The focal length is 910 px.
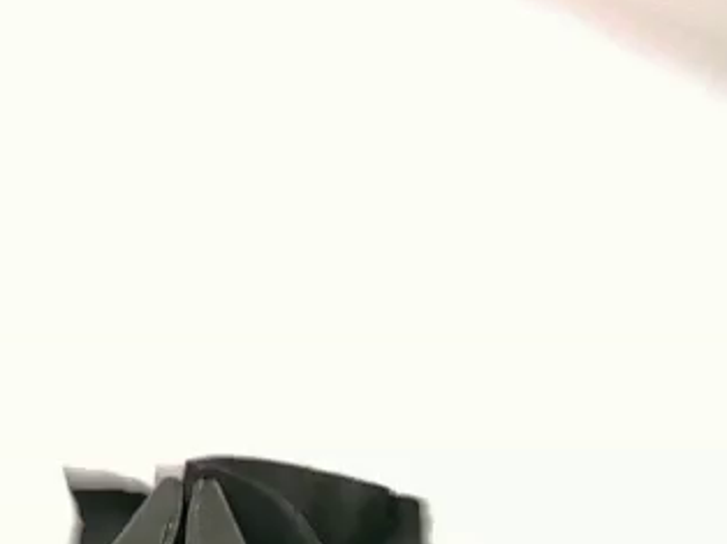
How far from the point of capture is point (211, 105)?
0.676 metres

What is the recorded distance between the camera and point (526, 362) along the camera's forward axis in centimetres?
54.8

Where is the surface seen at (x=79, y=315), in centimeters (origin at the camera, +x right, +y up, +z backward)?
(-19.6, -2.9, -61.2)

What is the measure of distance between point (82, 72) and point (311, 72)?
18.7cm

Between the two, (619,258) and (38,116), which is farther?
(38,116)

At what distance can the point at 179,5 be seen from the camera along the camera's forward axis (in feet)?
2.384

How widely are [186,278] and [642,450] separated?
30.4cm

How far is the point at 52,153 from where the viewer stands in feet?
2.237

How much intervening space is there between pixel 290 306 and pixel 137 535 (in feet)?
1.576

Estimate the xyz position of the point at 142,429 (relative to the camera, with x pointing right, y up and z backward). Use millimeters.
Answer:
(-141, -100, -565)

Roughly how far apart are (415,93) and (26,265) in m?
0.299

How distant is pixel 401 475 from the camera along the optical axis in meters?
0.528

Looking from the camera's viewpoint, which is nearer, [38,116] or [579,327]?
[579,327]

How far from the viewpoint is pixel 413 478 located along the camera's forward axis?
52.6cm

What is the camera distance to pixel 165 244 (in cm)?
62.7

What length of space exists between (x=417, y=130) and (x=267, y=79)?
0.401 ft

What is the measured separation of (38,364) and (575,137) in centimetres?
38.2

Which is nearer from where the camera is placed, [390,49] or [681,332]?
[681,332]

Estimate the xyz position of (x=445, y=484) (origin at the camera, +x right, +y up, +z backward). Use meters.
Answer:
(0.047, -0.122, -0.521)

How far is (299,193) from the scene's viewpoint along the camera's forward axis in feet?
2.061

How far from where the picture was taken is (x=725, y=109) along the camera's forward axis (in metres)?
0.595
